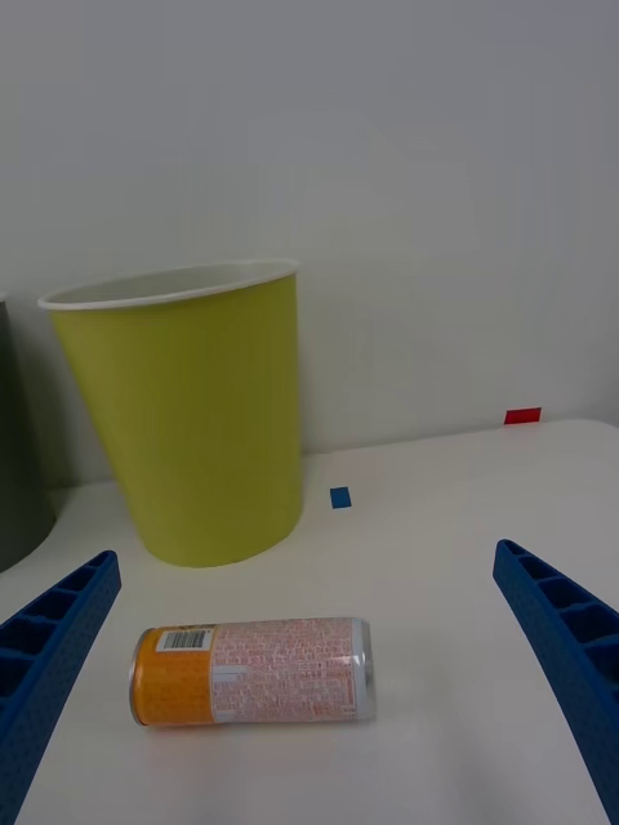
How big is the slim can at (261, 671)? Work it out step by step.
Actual size ≈ 13.2 cm
Edges: (130, 676), (372, 668)
Size in pixels = sqrt((372 - 130)^2 + (676 - 668)^2) = 242 px
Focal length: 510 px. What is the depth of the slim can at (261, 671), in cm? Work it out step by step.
Distance = focal length * actual size / size in pixels = 510 * 13.2 / 242 = 27.8 cm
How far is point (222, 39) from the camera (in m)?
0.436
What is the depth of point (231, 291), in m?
0.332
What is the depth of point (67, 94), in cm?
44.2
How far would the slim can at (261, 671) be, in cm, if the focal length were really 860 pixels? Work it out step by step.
Distance = focal length * actual size / size in pixels = 860 * 13.2 / 242 = 46.9 cm
